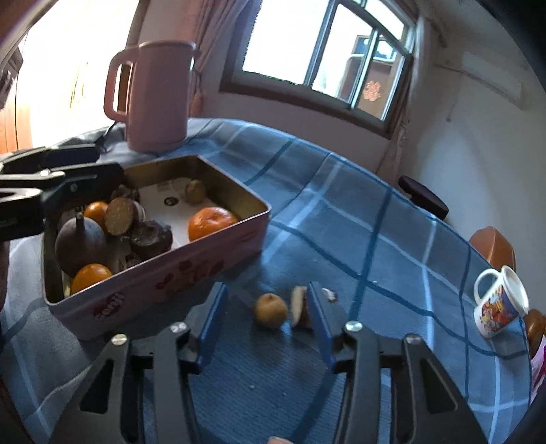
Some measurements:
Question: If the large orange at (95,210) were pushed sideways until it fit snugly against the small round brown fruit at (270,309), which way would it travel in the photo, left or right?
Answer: right

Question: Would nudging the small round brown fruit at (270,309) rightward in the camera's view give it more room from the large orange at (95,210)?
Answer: yes

